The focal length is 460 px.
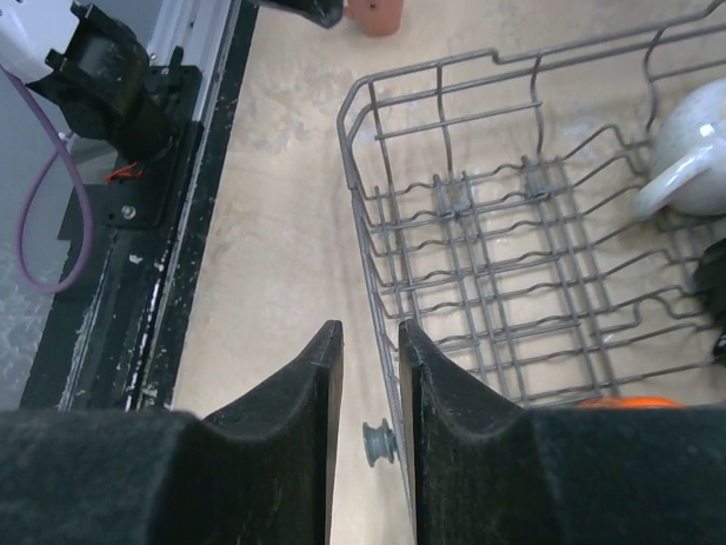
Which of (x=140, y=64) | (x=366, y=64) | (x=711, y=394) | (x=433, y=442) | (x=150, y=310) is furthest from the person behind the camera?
(x=366, y=64)

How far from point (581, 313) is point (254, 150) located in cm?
35.8

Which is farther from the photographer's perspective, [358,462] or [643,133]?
[643,133]

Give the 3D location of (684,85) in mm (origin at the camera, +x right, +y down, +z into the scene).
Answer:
(307, -179, 431)

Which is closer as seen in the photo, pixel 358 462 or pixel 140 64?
pixel 358 462

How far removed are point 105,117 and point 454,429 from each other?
0.443 m

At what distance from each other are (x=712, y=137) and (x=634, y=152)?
0.101m

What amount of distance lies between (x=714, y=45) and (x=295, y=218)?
17.38 inches

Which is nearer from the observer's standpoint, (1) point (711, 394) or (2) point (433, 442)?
(2) point (433, 442)

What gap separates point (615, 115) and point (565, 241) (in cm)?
14.1

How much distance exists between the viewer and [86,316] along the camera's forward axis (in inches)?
18.01

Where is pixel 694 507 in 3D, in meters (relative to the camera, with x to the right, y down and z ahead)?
(0.022, 0.016, 0.030)

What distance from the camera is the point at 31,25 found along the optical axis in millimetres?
343

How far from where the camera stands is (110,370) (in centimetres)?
43.8

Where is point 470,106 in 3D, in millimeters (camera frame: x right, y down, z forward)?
(108, -167, 464)

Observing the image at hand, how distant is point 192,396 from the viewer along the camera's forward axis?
0.422m

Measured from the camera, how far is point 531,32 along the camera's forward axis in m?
0.479

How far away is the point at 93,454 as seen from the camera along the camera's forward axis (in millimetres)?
33

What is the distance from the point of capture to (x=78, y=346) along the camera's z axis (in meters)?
0.448

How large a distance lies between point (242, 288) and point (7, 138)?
1.187 ft

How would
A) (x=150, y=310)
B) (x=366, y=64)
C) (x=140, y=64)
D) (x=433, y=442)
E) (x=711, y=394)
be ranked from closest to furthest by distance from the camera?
(x=433, y=442), (x=711, y=394), (x=140, y=64), (x=150, y=310), (x=366, y=64)

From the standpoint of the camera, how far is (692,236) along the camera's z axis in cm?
38.6

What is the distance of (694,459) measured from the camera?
0.032 metres
